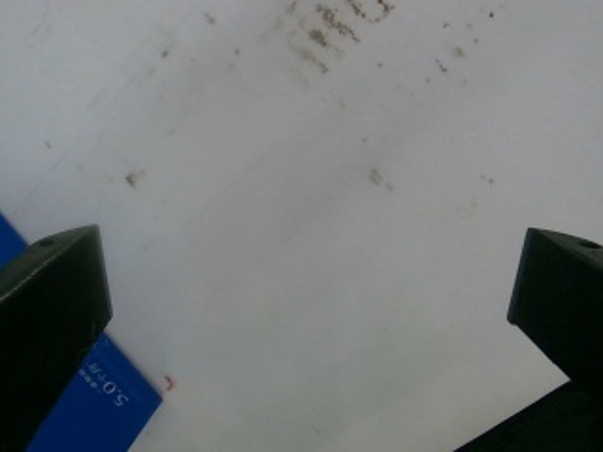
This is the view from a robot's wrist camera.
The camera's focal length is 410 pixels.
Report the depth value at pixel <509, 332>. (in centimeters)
24.4 centimeters
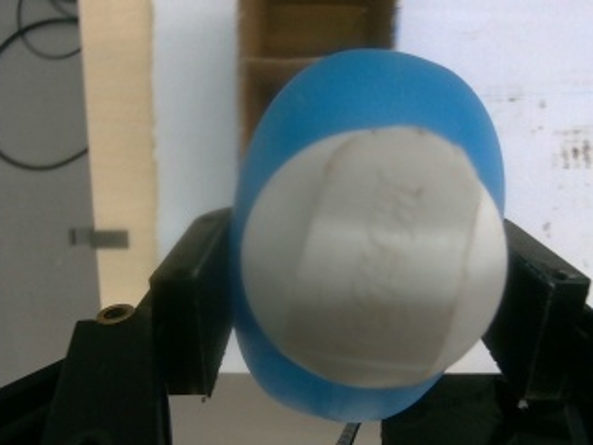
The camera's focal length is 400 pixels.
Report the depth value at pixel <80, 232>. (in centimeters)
48.3 centimeters
